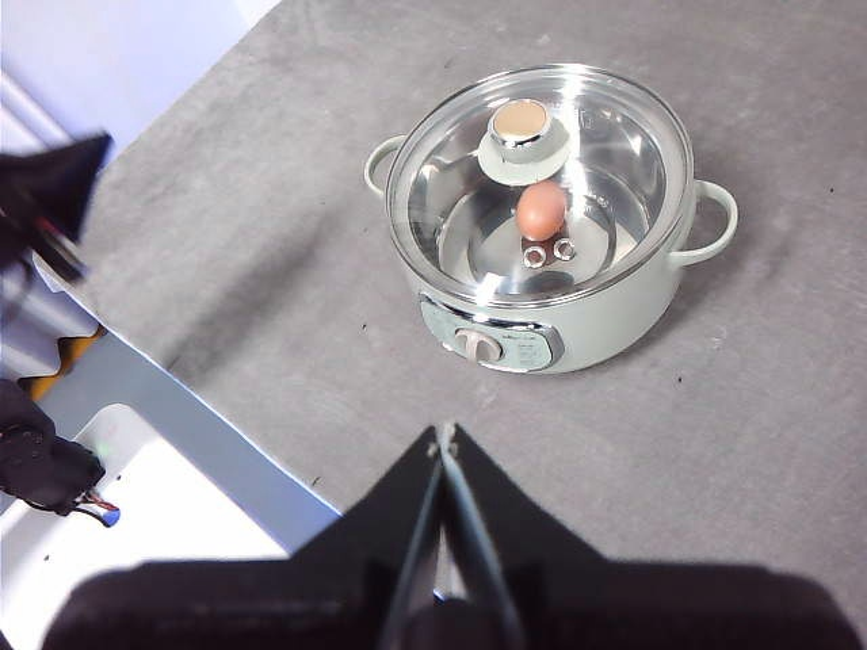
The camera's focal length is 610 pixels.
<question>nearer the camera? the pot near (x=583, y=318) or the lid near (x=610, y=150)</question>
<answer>pot</answer>
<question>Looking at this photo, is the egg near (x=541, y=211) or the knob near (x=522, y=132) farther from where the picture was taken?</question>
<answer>egg</answer>
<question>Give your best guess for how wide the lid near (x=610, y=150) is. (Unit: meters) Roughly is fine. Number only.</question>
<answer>0.24</answer>
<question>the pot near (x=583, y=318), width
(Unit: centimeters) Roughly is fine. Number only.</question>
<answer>24</answer>
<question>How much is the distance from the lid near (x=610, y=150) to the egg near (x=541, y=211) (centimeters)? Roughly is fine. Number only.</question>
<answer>8</answer>
